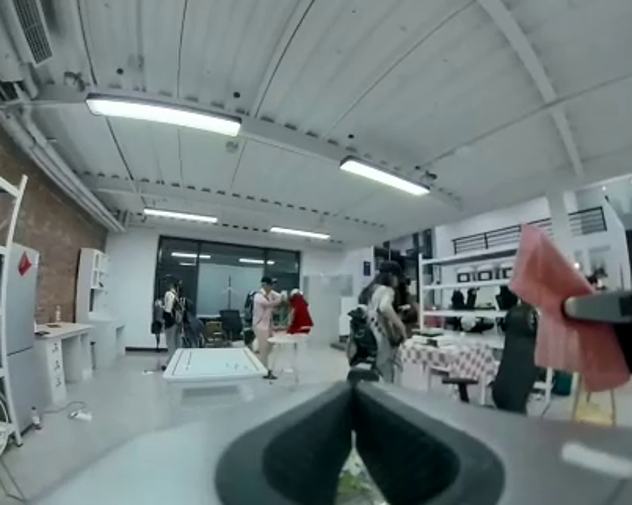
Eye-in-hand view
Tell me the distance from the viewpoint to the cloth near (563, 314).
0.17 m

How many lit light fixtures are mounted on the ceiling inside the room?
Four light fixtures.

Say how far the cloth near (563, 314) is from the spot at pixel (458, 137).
2.60 m

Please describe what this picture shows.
The picture shows a wide view of a bright indoor workspace with several people, tables and shelves, seen past dark gripper jaws in the foreground.

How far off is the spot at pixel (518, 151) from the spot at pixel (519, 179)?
0.79 m

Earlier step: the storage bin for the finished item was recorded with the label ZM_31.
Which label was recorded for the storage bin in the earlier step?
The recorded storage bin label was ZM_31.

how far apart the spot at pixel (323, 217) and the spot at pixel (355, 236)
0.84 m

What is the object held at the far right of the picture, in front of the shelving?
It is a pink piece of cloth held by a dark gripper.

